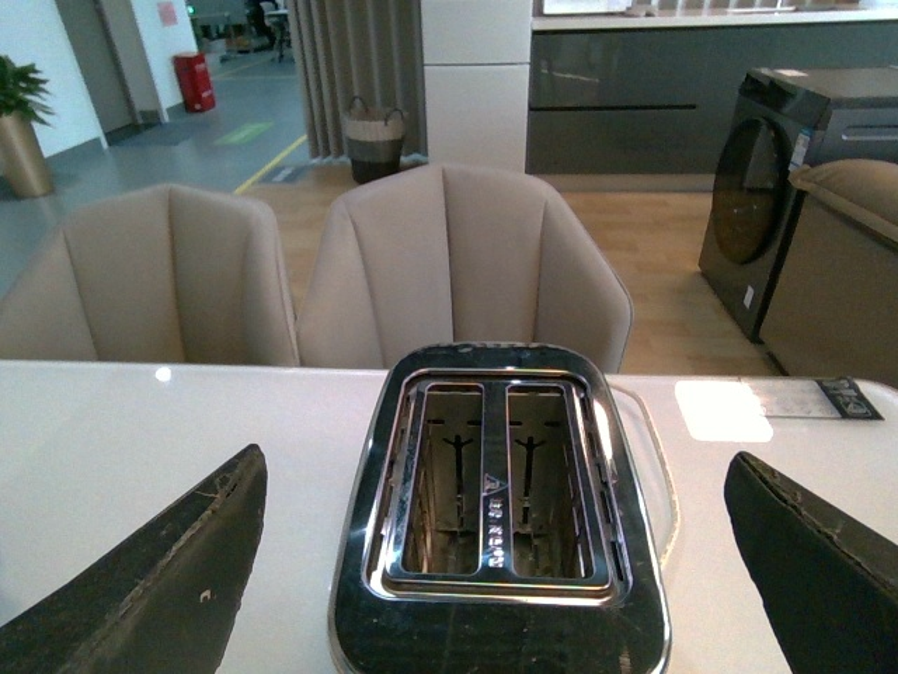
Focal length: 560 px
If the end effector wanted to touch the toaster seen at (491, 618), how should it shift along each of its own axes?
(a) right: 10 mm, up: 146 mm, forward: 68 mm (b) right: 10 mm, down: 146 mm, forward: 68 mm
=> b
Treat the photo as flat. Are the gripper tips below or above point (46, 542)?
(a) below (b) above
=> b
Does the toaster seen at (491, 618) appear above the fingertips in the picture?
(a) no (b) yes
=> a
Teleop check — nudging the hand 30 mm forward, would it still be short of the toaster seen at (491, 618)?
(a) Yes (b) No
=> a
